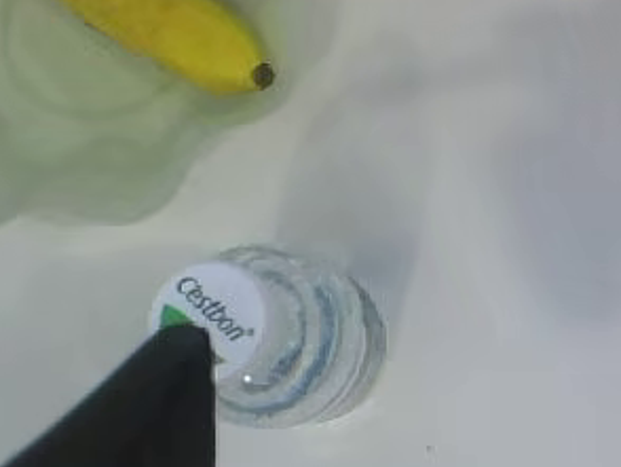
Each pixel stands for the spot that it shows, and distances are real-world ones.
how far apart pixel [53, 301] and pixel [41, 328] 1.2 centimetres
Is pixel [41, 328] in excess of 30 centimetres from the lens? Answer yes or no. yes
how far away is pixel [53, 301] from the camera in this shot 46.4 centimetres
Check whether pixel [446, 326] lies at a greater depth than pixel [36, 457]. Answer yes or no. yes
What's the depth of pixel [237, 292] in this frame? 27.2 centimetres
Distance of pixel [565, 419] from the lens? 41.9 centimetres
distance from camera to pixel [484, 108]? 44.4 centimetres
